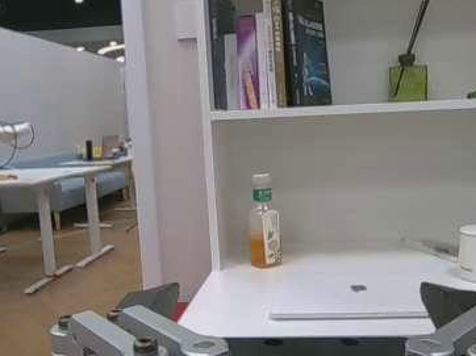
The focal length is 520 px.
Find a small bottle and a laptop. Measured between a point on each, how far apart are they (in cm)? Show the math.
Small bottle: pixel (264, 231), depth ~ 112.3 cm
Laptop: pixel (305, 294), depth ~ 92.8 cm
Offset in the image plane ~ 12.0 cm
Depth offset = 112.3 - 92.8 = 19.5 cm
Straight-line distance = sqrt(offset in the image plane**2 + depth offset**2) = sqrt(12.0**2 + 19.5**2) = 22.9 cm
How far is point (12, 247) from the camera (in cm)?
476.4
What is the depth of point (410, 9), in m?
1.26
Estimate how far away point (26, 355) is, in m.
2.52
